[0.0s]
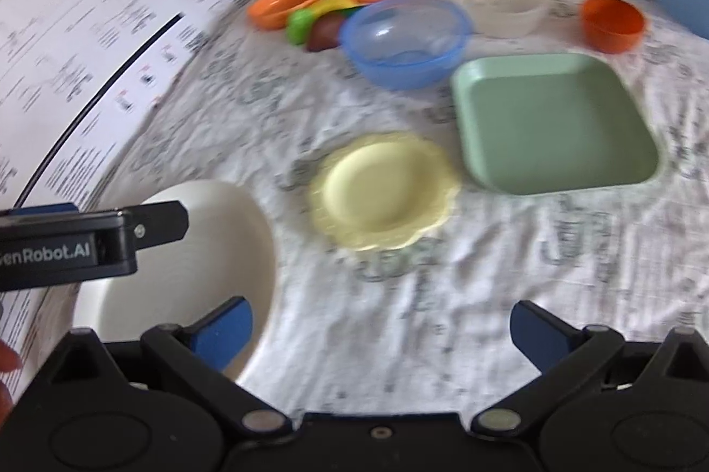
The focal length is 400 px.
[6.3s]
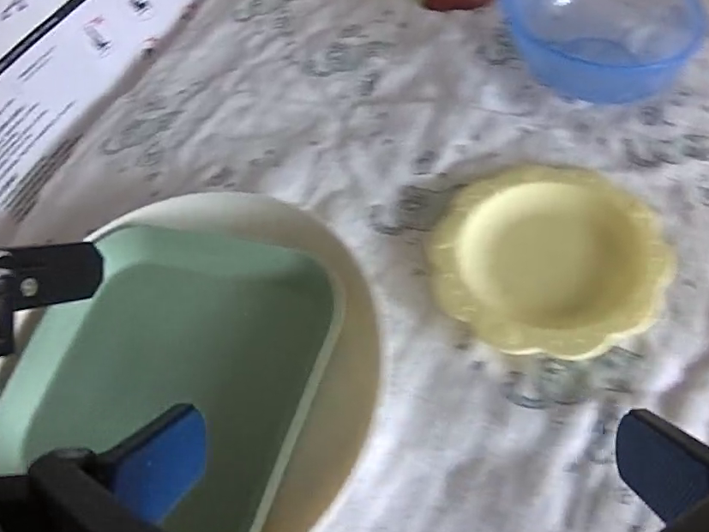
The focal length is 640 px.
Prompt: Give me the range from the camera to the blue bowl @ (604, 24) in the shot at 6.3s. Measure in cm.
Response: 34.3 cm

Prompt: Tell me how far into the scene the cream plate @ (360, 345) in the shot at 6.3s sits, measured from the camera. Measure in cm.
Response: 22.6 cm

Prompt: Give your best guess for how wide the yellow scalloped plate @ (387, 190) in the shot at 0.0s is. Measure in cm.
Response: 9.9 cm

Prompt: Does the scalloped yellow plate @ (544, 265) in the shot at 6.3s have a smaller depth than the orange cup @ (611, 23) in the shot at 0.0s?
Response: yes

